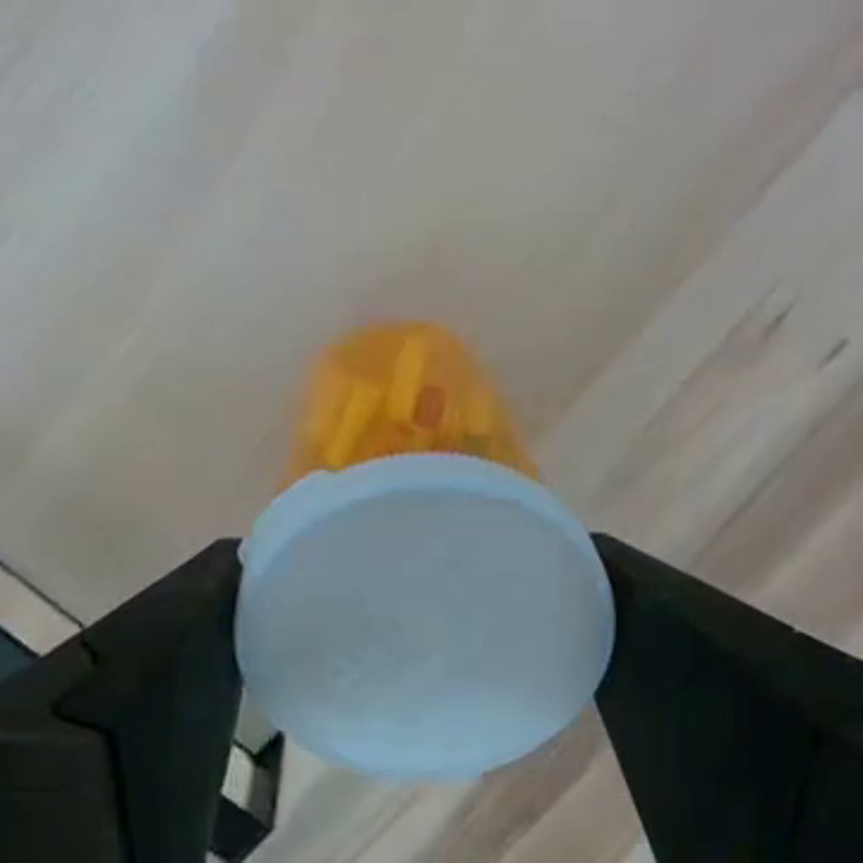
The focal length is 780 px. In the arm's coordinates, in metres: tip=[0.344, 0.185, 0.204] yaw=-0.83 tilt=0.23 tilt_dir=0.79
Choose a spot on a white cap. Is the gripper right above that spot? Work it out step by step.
White cap: pixel (427, 612)
Going straight down, the gripper lands at: (407, 574)
Offset right in the image ≈ 0.001 m
Offset up in the image ≈ 0.001 m
Image right, in the arm's axes = (cos(yaw), sin(yaw)) = (cos(-0.83), sin(-0.83)) = (0.675, -0.738)
Image up, in the arm's axes = (-sin(yaw), cos(yaw)) = (0.738, 0.675)
Move = offset right × image right + offset up × image up = 0.001 × (0.675, -0.738) + 0.001 × (0.738, 0.675) = (0.001, 0.000) m
New position = tip + move = (0.344, 0.185) + (0.001, 0.000) = (0.345, 0.185) m
Length of the move = √(0.001² + 0.000²) = 0.001 m
Lined up (within 0.02 m)? 0.001 < 0.02, so yes
